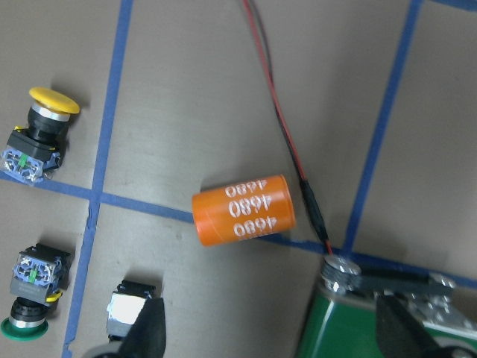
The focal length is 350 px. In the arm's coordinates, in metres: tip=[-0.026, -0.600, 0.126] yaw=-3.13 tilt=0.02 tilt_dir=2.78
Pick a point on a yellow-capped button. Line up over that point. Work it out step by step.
Yellow-capped button: pixel (55, 101)
Where the gripper would land: (255, 238)
Gap right in the image ≈ -0.148 m
Gap up in the image ≈ 0.108 m
Image right, in the arm's axes = (cos(yaw), sin(yaw)) = (cos(-3.13), sin(-3.13)) = (-1.000, -0.012)
Image up, in the arm's axes = (-sin(yaw), cos(yaw)) = (0.012, -1.000)
Move = gap right × image right + gap up × image up = -0.148 × (-1.000, -0.012) + 0.108 × (0.012, -1.000) = (0.149, -0.106) m
Goal = tip + move = (-0.026, -0.600) + (0.149, -0.106) = (0.123, -0.706) m
Length of the move = √(0.149² + (-0.106)²) = 0.183 m
Already lined up (within 0.02 m)? 0.183 ≥ 0.02, so no
